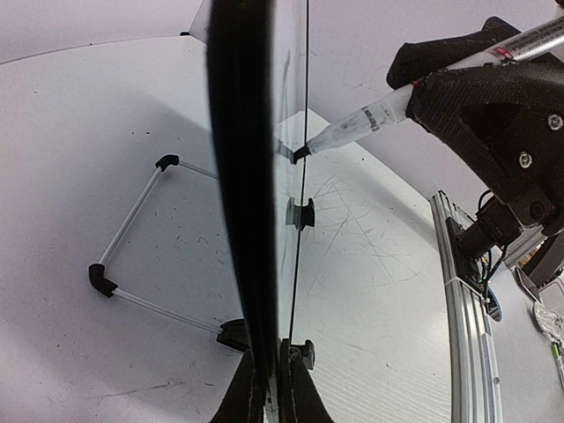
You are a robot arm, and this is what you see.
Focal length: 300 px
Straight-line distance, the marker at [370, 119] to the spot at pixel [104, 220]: 0.214 m.
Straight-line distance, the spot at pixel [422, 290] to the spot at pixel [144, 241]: 0.356 m.
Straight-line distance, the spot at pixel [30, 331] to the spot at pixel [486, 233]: 0.625 m.
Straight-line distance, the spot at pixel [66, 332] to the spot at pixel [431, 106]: 0.219 m.
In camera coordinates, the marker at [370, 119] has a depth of 0.088 m.
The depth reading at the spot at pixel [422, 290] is 0.374 m.
